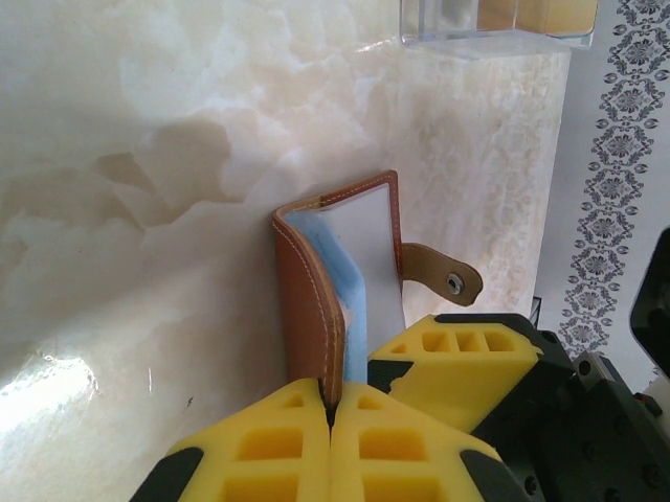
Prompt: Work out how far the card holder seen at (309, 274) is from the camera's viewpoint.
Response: 10.5cm

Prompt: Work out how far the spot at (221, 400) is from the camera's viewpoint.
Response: 14.2cm

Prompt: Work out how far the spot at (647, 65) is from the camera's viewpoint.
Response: 52.8cm

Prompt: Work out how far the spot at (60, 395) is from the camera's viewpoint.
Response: 9.9cm

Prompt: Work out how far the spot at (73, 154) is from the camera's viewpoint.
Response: 9.1cm

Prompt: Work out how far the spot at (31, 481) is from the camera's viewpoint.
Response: 9.7cm

